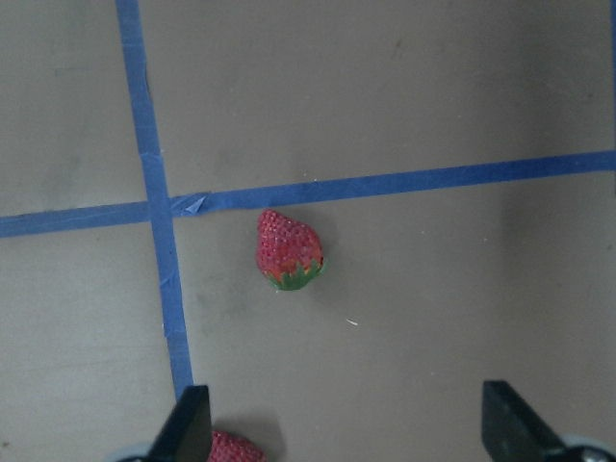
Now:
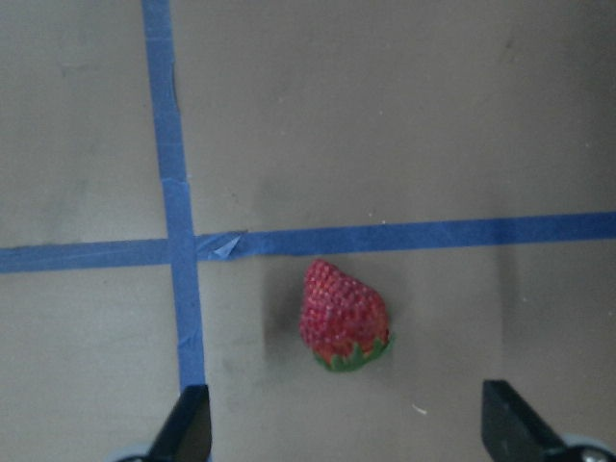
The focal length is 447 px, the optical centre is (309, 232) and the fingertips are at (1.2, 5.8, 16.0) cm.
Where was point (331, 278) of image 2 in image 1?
[278, 220]
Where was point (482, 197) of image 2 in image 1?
[387, 158]
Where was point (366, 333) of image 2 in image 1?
[305, 255]
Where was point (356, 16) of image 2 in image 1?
[285, 26]
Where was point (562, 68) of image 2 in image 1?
[437, 61]
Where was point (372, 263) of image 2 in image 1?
[308, 211]
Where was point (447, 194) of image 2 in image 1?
[361, 157]
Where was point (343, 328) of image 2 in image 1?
[288, 252]
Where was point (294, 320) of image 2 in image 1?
[250, 258]
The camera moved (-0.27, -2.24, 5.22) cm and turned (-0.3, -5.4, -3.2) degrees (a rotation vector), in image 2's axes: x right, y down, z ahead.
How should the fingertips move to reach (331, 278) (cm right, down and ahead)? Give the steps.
In image 1: (278, 220)
Lens distortion: small
Without the rotation = (278, 220) rotated by (0.3, 5.4, 3.2) degrees = (321, 217)
Shift in y = 217 - 278 = -61 px
Pixels from centre = 217 - 232 = -15 px
Depth = (focal length · move down - pixels from centre · move ahead) / shift = (447 · (-2.24) - (-15) · 5.22) / (-61) = (-1001.28 - (-78.3)) / (-61) = -922.98 / (-61) = 15.1 cm
Right of the camera = (x - centre x) · depth / focal length = (331 - 309) · 15.1 / 447 = 0.7 cm
Down from the camera = (y - centre y) · depth / focal length = (278 - 232) · 15.1 / 447 = 1.6 cm
Offset = (right, down, depth) - fingertips = (0.7, 1.6, 15.1) - (1.2, 5.8, 16.0) = (-0.5, -4.2, -0.9) cm
Between the fingers? no
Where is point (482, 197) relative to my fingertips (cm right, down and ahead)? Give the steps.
In image 1: (387, 158)
Lens distortion: small
Without the rotation = (387, 158) rotated by (0.3, 5.4, 3.2) degrees = (436, 160)
Shift in x = 436 - 482 = -46 px
Pixels from centre = 436 - 309 = 127 px
Depth = (focal length · move right - pixels from centre · move ahead) / shift = (447 · (-0.27) - 127 · 5.22) / (-46) = (-120.69 - 662.94) / (-46) = -783.63 / (-46) = 17.0 cm
Right of the camera = (x - centre x) · depth / focal length = (482 - 309) · 17.0 / 447 = 6.6 cm
Down from the camera = (y - centre y) · depth / focal length = (197 - 232) · 17.0 / 447 = -1.3 cm
Offset = (right, down, depth) - fingertips = (6.6, -1.3, 17.0) - (1.2, 5.8, 16.0) = (5.4, -7.1, 1.0) cm
Between the fingers? no
